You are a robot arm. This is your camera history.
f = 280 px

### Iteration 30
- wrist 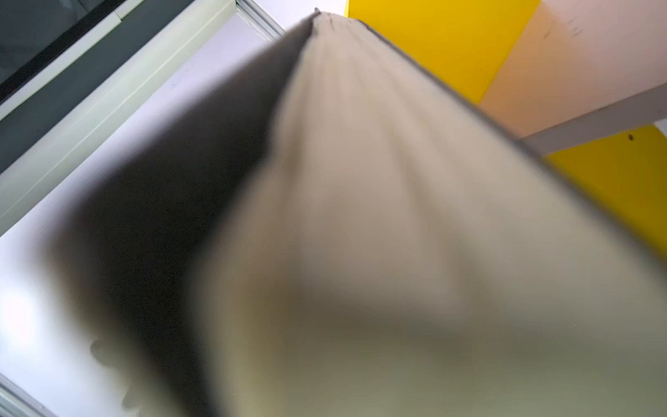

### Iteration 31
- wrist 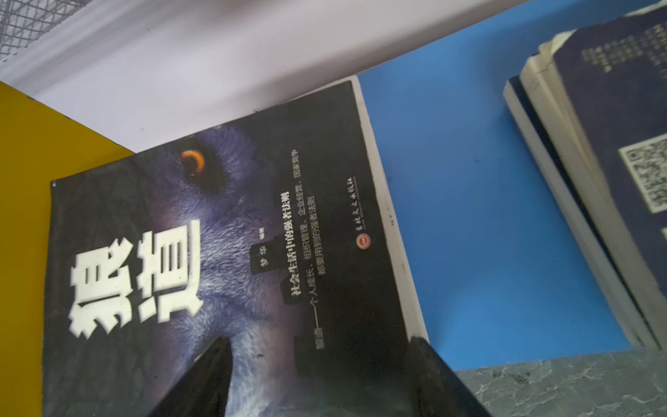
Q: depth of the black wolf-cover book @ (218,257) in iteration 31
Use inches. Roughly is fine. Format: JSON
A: {"result_in": 6}
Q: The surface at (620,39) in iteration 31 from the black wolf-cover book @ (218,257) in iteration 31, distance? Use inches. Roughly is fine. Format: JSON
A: {"result_in": 8}
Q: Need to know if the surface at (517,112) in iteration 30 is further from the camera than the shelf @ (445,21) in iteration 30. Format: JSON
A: {"result": false}
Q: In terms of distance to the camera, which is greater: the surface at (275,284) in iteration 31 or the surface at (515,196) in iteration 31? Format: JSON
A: {"result": "surface at (515,196) in iteration 31"}
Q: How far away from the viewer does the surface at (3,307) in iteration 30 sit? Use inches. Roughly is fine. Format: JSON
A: {"result_in": 23}
